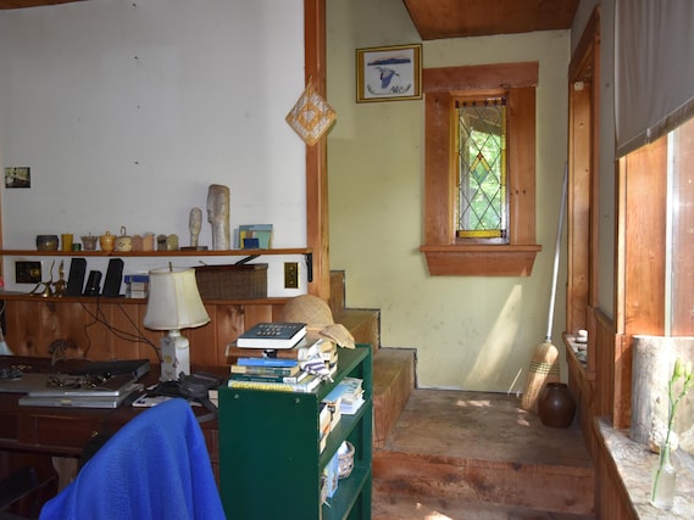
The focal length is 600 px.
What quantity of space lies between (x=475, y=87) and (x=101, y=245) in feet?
8.16

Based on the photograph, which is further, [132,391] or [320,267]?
[320,267]

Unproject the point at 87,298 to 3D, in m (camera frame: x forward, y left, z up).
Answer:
(2.80, 1.22, -0.18)

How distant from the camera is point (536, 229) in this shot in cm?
387

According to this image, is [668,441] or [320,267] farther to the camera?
[320,267]

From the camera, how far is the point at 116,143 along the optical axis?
2.81 meters

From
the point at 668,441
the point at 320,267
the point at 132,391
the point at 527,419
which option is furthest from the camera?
the point at 527,419

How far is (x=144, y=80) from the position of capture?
2766mm

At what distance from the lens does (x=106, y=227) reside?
2835 mm

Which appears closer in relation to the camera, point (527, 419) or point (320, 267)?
point (320, 267)

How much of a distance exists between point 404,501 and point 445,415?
27.9 inches

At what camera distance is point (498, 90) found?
154 inches

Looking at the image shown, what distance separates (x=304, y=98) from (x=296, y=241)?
0.62 m

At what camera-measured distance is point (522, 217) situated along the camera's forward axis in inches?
152

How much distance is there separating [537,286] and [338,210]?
4.63ft

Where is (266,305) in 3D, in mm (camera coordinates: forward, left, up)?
(2658, 357, -200)

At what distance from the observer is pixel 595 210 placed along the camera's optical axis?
114 inches

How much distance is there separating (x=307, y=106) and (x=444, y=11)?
1.36 m

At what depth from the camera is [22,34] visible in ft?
9.44

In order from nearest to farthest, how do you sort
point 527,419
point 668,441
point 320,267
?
point 668,441, point 320,267, point 527,419

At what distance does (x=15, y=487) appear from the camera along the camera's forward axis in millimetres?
2728

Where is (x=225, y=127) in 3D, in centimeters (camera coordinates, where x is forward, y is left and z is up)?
(270, 55, 60)

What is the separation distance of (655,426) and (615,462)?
0.20m
